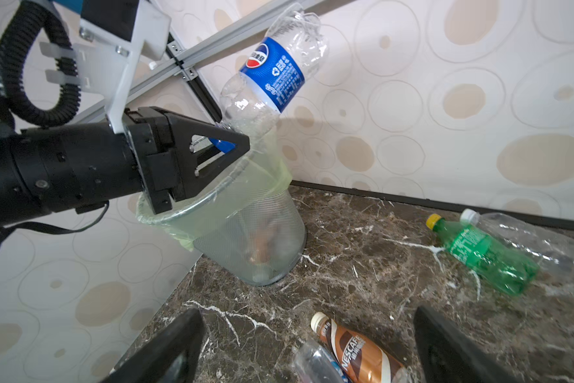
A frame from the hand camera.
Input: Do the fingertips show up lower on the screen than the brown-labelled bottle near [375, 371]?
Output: no
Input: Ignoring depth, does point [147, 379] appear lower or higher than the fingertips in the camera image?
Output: lower
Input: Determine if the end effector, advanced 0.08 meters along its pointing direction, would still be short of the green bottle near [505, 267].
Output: yes
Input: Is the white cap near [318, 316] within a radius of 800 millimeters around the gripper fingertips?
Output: yes
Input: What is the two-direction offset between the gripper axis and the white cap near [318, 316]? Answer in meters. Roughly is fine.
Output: right by 0.02; down by 0.28
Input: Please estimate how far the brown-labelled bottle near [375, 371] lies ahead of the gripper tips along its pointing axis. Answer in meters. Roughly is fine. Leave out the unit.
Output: 0.10
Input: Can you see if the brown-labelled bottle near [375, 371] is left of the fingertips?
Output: no
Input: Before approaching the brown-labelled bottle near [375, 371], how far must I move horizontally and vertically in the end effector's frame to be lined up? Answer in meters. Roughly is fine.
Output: right by 0.09; down by 0.24
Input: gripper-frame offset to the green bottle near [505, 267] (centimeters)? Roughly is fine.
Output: right by 29; down by 15; forward by 18
